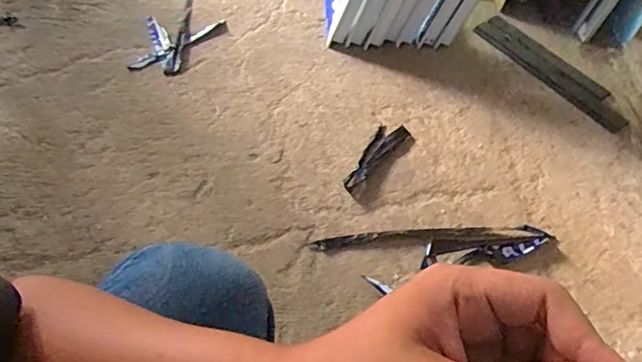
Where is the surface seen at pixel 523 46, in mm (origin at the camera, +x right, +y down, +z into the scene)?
(450, -298, 1156)

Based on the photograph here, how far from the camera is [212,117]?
1.023 metres

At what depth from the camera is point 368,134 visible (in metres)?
1.008

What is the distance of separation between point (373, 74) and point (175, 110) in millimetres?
414

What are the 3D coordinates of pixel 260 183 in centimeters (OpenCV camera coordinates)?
(-10.8, 0.4, 93.9)

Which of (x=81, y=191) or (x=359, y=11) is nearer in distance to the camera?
(x=81, y=191)

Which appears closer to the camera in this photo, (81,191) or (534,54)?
(81,191)

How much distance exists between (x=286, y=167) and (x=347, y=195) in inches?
5.04

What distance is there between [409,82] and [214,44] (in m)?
0.428

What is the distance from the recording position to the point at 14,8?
1.151m

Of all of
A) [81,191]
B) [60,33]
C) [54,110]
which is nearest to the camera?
[81,191]

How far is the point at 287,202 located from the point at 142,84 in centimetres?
41.0

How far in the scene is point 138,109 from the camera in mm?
1024

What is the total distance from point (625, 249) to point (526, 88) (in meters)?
0.377

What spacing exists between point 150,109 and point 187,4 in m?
0.312

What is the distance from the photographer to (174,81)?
1.075 metres

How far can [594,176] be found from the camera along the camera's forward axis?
96.0cm

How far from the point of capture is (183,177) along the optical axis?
943mm

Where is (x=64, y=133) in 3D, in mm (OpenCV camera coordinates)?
(-485, -90, 987)

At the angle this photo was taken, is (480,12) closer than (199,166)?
No

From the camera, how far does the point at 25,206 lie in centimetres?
89.2

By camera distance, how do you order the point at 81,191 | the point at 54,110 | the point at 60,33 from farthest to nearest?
the point at 60,33 → the point at 54,110 → the point at 81,191

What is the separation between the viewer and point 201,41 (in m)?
1.139
